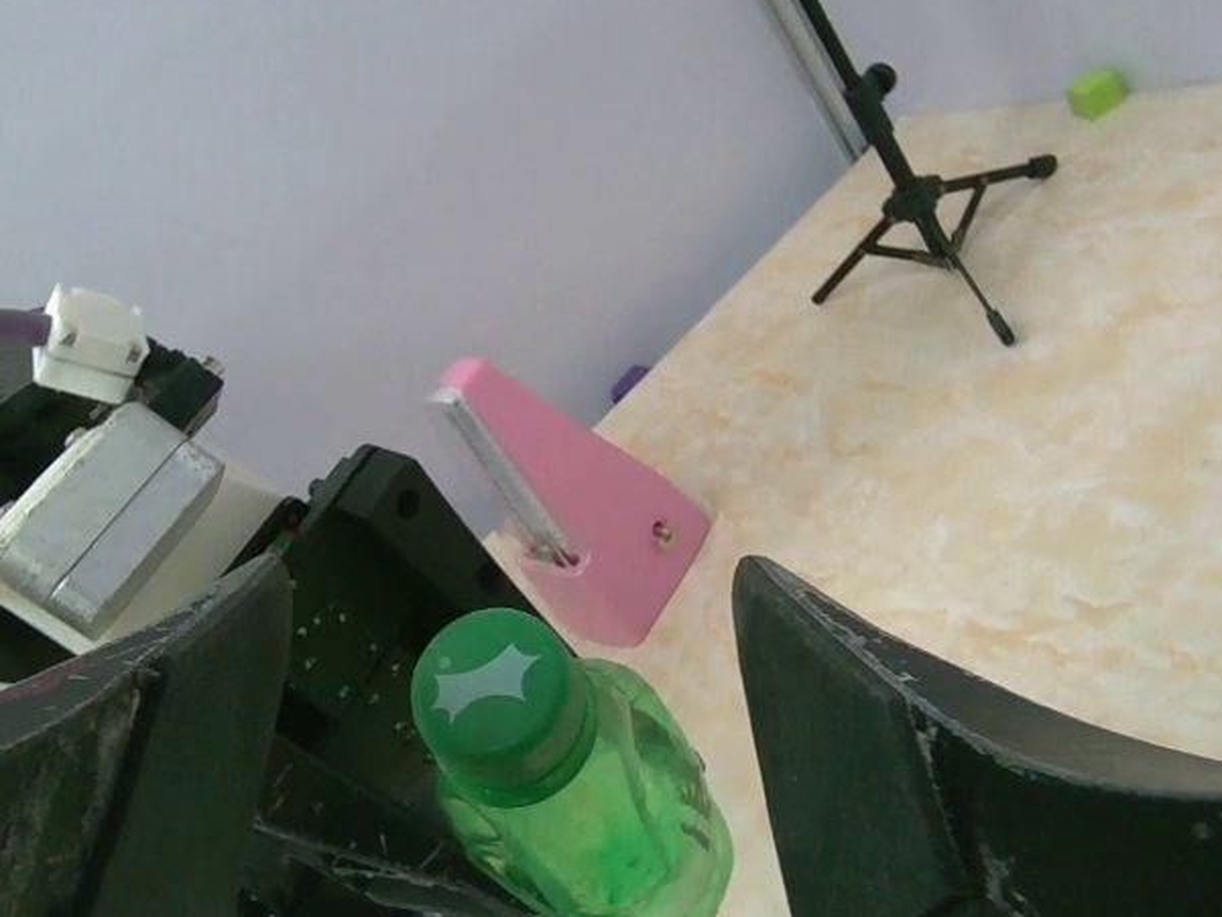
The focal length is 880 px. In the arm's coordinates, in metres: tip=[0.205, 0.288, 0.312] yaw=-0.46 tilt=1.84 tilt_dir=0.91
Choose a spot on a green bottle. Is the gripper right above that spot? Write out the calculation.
Green bottle: at (576, 796)
Spot straight below the gripper: (600, 668)
Gap right in the image ≈ -0.019 m
Gap up in the image ≈ -0.007 m
Image right, in the arm's axes = (cos(yaw), sin(yaw)) = (cos(-0.46), sin(-0.46)) = (0.896, -0.444)
Image up, in the arm's axes = (-sin(yaw), cos(yaw)) = (0.444, 0.896)
Move = gap right × image right + gap up × image up = -0.019 × (0.896, -0.444) + (-0.007) × (0.444, 0.896) = (-0.020, 0.002) m
Target = tip + move = (0.205, 0.288) + (-0.020, 0.002) = (0.185, 0.290) m
Distance to move = √((-0.020)² + 0.002²) = 0.02010 m
Lined up (within 0.02 m)? 0.02010 ≥ 0.02, so no
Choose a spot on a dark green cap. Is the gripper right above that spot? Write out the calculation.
Dark green cap: at (503, 708)
Spot straight below the gripper: (600, 668)
Gap right in the image ≈ -0.014 m
Gap up in the image ≈ -0.010 m
Image right, in the arm's axes = (cos(yaw), sin(yaw)) = (cos(-0.46), sin(-0.46)) = (0.896, -0.444)
Image up, in the arm's axes = (-sin(yaw), cos(yaw)) = (0.444, 0.896)
Move = gap right × image right + gap up × image up = -0.014 × (0.896, -0.444) + (-0.010) × (0.444, 0.896) = (-0.017, -0.003) m
Target = tip + move = (0.205, 0.288) + (-0.017, -0.003) = (0.188, 0.285) m
Distance to move = √((-0.017)² + (-0.003)²) = 0.017 m
Lined up (within 0.02 m)? 0.017 < 0.02, so yes
